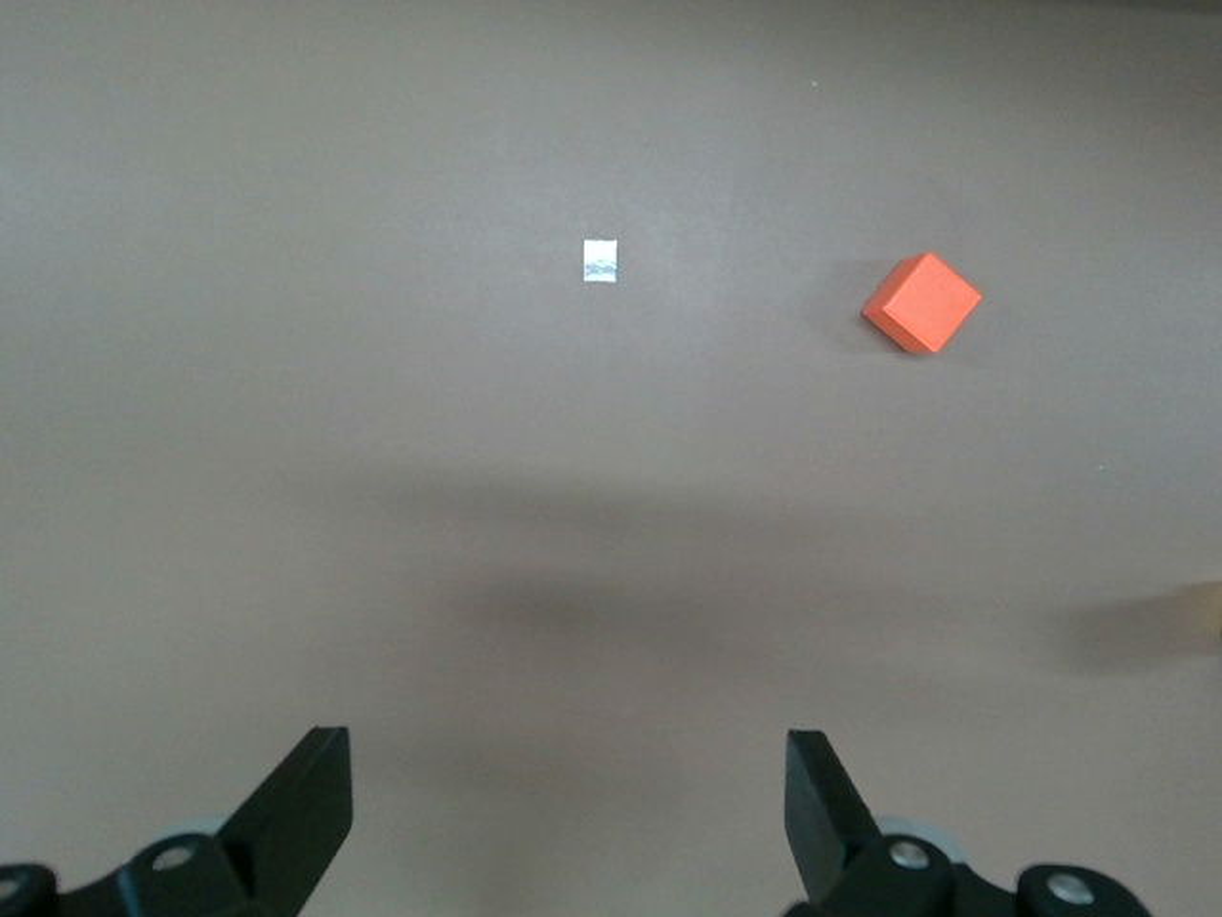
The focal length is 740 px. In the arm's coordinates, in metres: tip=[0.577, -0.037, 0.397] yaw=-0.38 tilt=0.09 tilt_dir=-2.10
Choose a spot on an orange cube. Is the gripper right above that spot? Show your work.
Orange cube: pixel (923, 300)
Going straight down, the gripper lands at: (610, 454)
Error right in the picture ≈ 0.214 m
Error up in the picture ≈ 0.108 m
Picture right, in the arm's axes = (cos(yaw), sin(yaw)) = (cos(-0.38), sin(-0.38)) = (0.929, -0.371)
Picture up, in the arm's axes = (-sin(yaw), cos(yaw)) = (0.371, 0.929)
Move = error right * picture right + error up * picture up = 0.214 * (0.929, -0.371) + 0.108 * (0.371, 0.929) = (0.239, 0.021) m
Goal = tip + move = (0.577, -0.037) + (0.239, 0.021) = (0.816, -0.016) m
Distance to move = sqrt(0.239^2 + 0.021^2) = 0.240 m
Lined up (within 0.02 m)? 0.240 >= 0.02, so no
